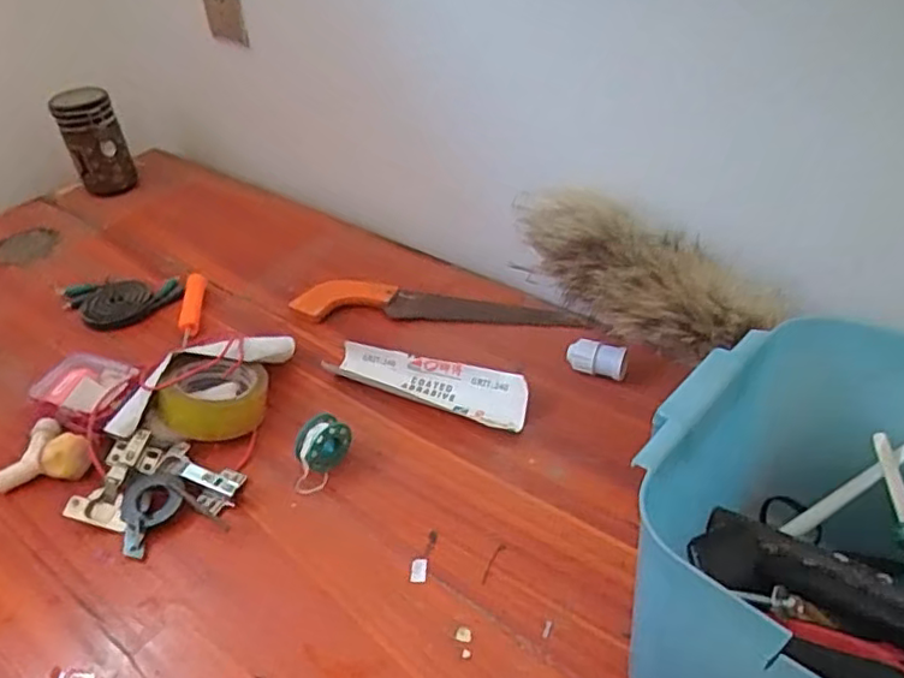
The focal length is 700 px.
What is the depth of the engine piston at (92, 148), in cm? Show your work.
Edges: (73, 88), (114, 195)
Real span: about 19.7 cm
Span in the image = sqrt((114 - 73)^2 + (195 - 88)^2) = 115 px
Depth = focal length * real span / span in the image = 700 * 19.7 / 115 = 119.9 cm
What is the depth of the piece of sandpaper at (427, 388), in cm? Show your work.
Edges: (323, 364), (527, 405)
Real span: about 23.4 cm
Span in the image = sqrt((527 - 323)^2 + (405 - 364)^2) = 208 px
Depth = focal length * real span / span in the image = 700 * 23.4 / 208 = 78.7 cm
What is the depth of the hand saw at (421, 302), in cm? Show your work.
Edges: (288, 306), (573, 314)
Real span: about 37.0 cm
Span in the image = sqrt((573 - 288)^2 + (314 - 306)^2) = 285 px
Depth = focal length * real span / span in the image = 700 * 37.0 / 285 = 90.9 cm
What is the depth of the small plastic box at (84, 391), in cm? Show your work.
Edges: (50, 369), (118, 406)
Real span: about 8.7 cm
Span in the image = sqrt((118 - 50)^2 + (406 - 369)^2) = 77 px
Depth = focal length * real span / span in the image = 700 * 8.7 / 77 = 79.1 cm
